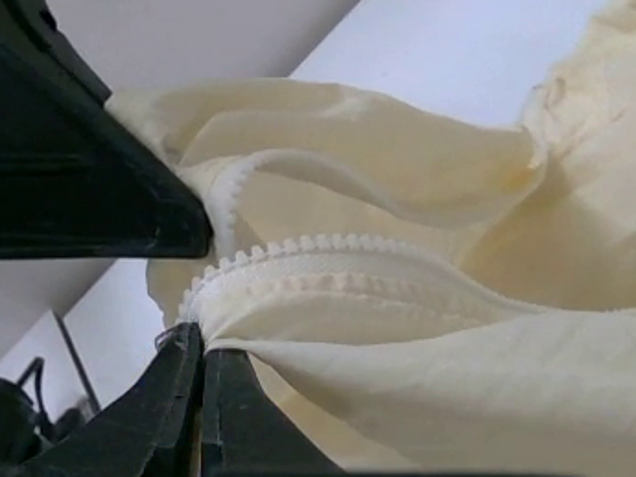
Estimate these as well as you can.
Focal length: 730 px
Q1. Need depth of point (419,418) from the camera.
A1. Approximately 14.1 cm.

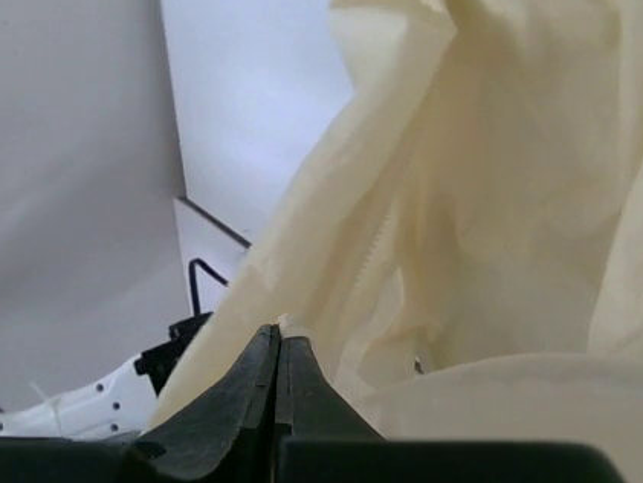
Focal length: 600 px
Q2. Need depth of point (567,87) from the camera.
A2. Approximately 27.1 cm.

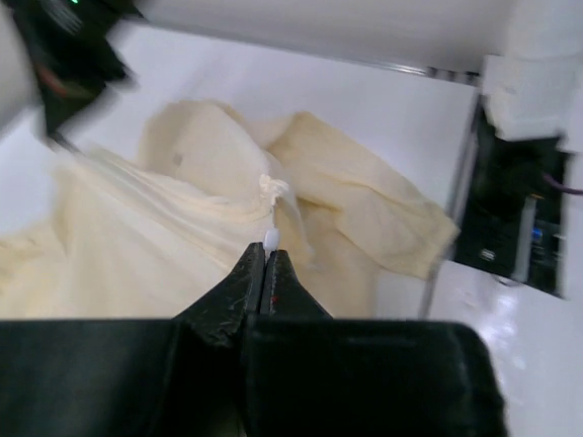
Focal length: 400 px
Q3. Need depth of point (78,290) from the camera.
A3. Approximately 44.5 cm.

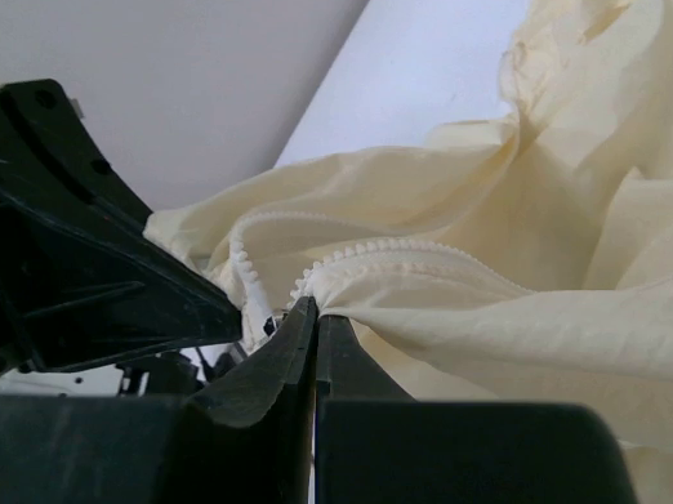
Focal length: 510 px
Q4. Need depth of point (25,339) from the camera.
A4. Approximately 17.8 cm.

